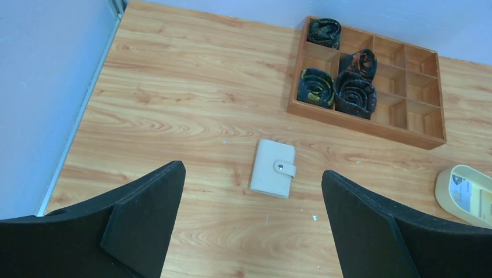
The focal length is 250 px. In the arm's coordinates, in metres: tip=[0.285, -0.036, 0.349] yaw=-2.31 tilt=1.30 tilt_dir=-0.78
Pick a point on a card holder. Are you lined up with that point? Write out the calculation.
Card holder: at (274, 169)
Going straight down, the gripper lands at: (227, 228)
Offset right in the image: about 0.084 m
Offset up in the image: about 0.111 m
Image right, in the arm's axes = (cos(yaw), sin(yaw)) = (cos(-2.31), sin(-2.31)) = (-0.674, -0.739)
Image up, in the arm's axes = (-sin(yaw), cos(yaw)) = (0.739, -0.674)
Move = offset right * image right + offset up * image up = 0.084 * (-0.674, -0.739) + 0.111 * (0.739, -0.674) = (0.025, -0.137) m
Goal = tip + move = (0.285, -0.036) + (0.025, -0.137) = (0.310, -0.173) m
Length of the move = sqrt(0.025^2 + (-0.137)^2) = 0.139 m
Lined up (within 0.02 m)? 0.139 >= 0.02, so no
